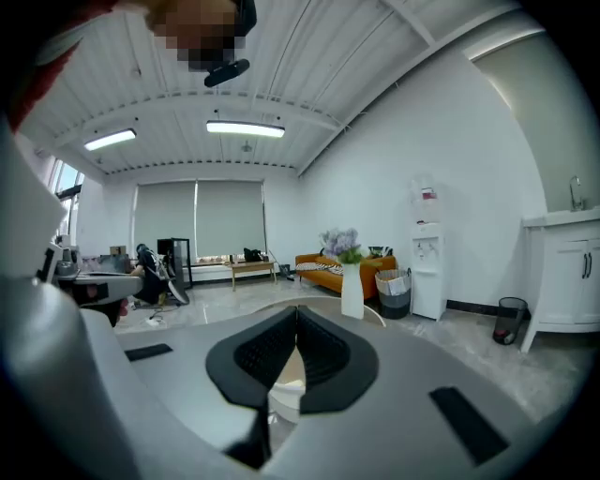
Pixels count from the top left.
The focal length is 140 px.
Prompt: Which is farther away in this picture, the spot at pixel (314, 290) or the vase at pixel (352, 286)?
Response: The spot at pixel (314, 290) is further.

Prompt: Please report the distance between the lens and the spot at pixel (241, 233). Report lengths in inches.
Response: I'd say 133 in.

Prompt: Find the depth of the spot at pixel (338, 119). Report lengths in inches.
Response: It's about 77 in away.

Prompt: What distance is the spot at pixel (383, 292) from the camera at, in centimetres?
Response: That's 113 cm.

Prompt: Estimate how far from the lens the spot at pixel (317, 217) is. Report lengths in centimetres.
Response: That's 322 cm.

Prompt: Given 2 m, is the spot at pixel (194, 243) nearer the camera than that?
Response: Nope.

